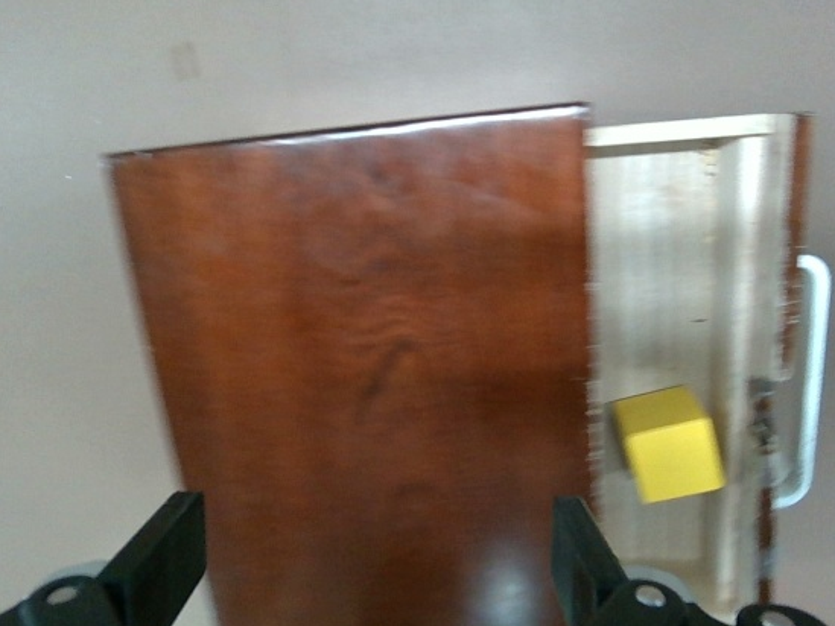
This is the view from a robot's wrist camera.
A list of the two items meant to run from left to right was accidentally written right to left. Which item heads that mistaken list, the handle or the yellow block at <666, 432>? The handle
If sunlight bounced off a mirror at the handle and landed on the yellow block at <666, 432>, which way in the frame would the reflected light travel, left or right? Left
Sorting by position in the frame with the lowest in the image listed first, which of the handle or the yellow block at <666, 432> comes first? The yellow block
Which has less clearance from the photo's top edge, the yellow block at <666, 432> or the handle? The handle
